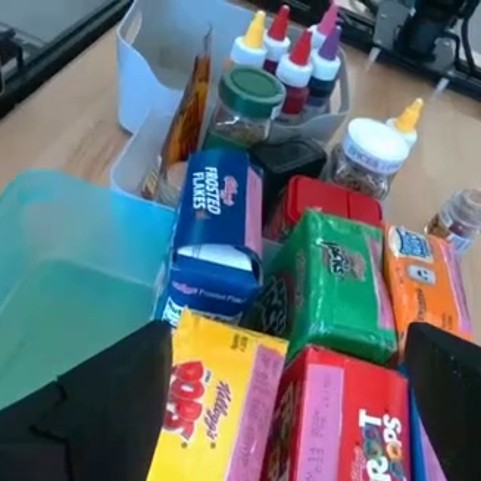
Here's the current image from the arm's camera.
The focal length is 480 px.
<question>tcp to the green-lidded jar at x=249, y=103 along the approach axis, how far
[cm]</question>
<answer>That'd be 23.0 cm.</answer>
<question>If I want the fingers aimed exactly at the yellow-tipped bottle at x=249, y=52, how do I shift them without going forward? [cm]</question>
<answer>Approximately 1.2 cm left and 7.7 cm up.</answer>
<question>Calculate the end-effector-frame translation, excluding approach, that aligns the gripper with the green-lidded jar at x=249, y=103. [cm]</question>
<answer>It needs 1.1 cm left and 4.2 cm up.</answer>
